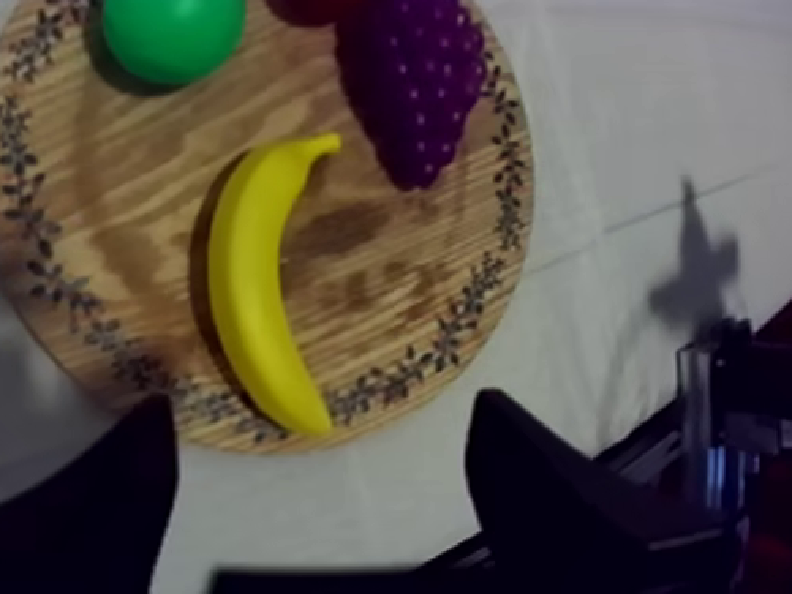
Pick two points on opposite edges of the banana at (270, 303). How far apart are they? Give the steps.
Actual size ≈ 13.2 cm
Endpoints: (267, 414), (276, 144)
Size in the image = √((276 - 267)² + (414 - 144)²) = 270 px
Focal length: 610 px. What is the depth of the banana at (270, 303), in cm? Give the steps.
Depth = focal length · actual size / size in the image = 610 · 13.2 / 270 = 29.8 cm
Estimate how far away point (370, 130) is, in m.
0.344
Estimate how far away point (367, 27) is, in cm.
31.1
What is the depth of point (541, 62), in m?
0.405
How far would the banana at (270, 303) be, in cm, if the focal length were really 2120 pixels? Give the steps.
Depth = focal length · actual size / size in the image = 2120 · 13.2 / 270 = 103.6 cm
